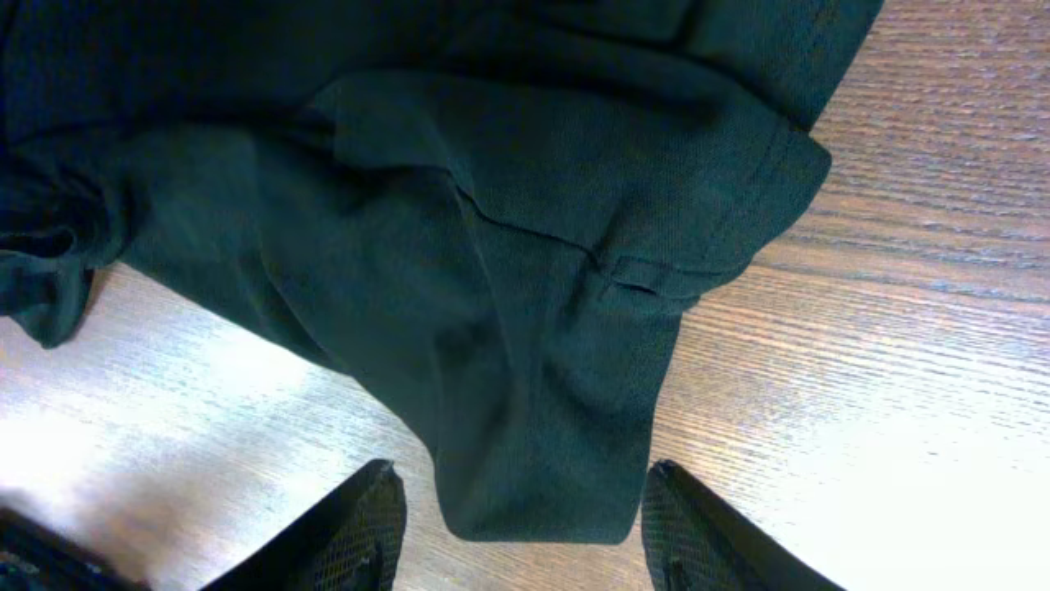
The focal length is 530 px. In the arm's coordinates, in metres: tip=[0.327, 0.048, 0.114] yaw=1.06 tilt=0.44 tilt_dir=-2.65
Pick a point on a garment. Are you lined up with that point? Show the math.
Garment: pixel (450, 186)
Going straight down, the gripper lands at: (631, 335)
Gap right in the image ≈ -0.074 m
Gap up in the image ≈ 0.052 m
Image right, in the arm's axes = (cos(yaw), sin(yaw)) = (cos(1.06), sin(1.06)) = (0.489, 0.872)
Image up, in the arm's axes = (-sin(yaw), cos(yaw)) = (-0.872, 0.489)
Move = gap right * image right + gap up * image up = -0.074 * (0.489, 0.872) + 0.052 * (-0.872, 0.489) = (-0.082, -0.039) m
New position = tip + move = (0.327, 0.048) + (-0.082, -0.039) = (0.245, 0.009) m
Distance to move = sqrt((-0.082)^2 + (-0.039)^2) = 0.091 m
Lined up (within 0.02 m)? 0.091 >= 0.02, so no
